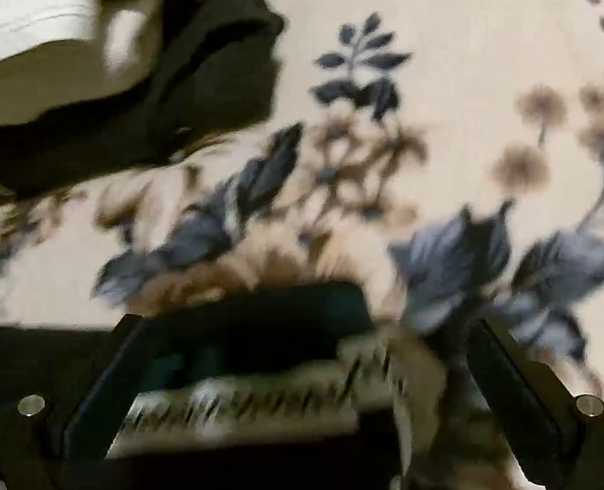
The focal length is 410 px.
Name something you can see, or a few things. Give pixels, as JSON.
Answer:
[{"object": "pale patterned band", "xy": [260, 402]}]

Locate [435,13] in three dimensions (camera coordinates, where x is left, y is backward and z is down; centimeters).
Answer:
(-8.1, -20.6, -13.8)

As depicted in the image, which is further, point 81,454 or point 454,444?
point 454,444

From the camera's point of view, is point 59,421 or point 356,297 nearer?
point 59,421

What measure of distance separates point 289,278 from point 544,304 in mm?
127

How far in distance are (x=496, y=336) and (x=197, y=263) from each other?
173 millimetres

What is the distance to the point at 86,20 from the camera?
0.157 meters

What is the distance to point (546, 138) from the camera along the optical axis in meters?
0.173

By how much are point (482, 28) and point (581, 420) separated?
0.704 feet

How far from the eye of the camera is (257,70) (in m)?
0.220

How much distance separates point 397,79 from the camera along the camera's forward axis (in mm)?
207

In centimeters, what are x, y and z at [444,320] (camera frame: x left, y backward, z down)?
(-6.6, -17.8, 3.6)

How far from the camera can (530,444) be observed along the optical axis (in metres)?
0.071

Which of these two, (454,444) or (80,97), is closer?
(454,444)

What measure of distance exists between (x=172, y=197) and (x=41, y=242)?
0.145m

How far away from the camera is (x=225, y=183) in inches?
9.14

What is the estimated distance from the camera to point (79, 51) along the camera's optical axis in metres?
0.171

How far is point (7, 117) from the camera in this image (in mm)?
224
